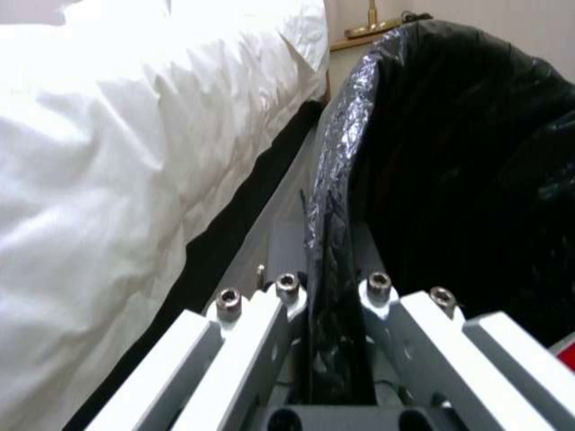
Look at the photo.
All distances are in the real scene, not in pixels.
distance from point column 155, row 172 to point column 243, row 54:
34.5 cm.
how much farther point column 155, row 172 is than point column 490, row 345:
27.5 cm.
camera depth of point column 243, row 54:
60.7 cm.
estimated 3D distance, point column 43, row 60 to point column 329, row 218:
31.0 cm.
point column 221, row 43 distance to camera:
54.0 cm.
